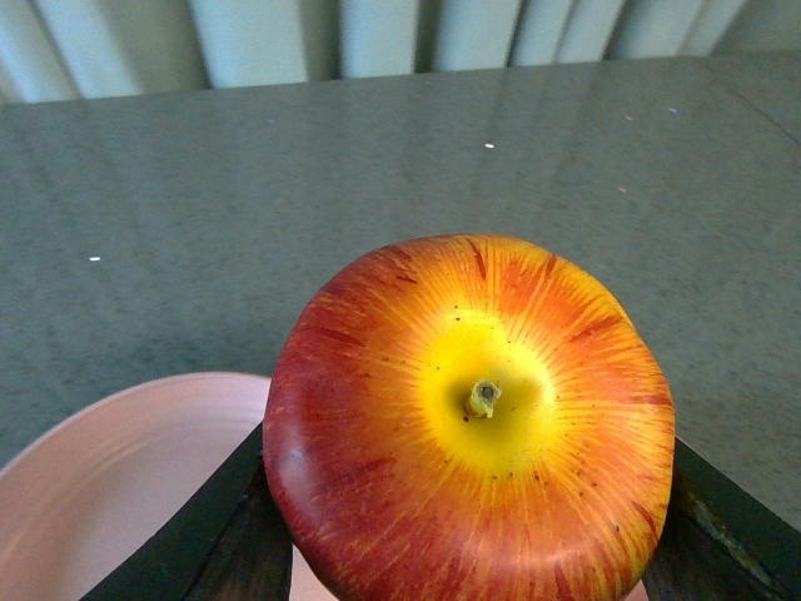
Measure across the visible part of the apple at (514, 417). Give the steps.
Physical size ≈ 6.2 cm
Edges: (265, 417), (673, 417)
Size in the image = 673 - 265 = 408 px
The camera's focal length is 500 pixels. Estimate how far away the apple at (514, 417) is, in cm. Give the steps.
Depth = focal length * physical size / size in the image = 500 * 6.2 / 408 = 7.6 cm
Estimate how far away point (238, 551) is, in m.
0.067
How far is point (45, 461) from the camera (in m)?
0.224
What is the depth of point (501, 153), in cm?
44.8
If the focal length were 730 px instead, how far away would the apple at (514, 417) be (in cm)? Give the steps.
Depth = focal length * physical size / size in the image = 730 * 6.2 / 408 = 11.1 cm
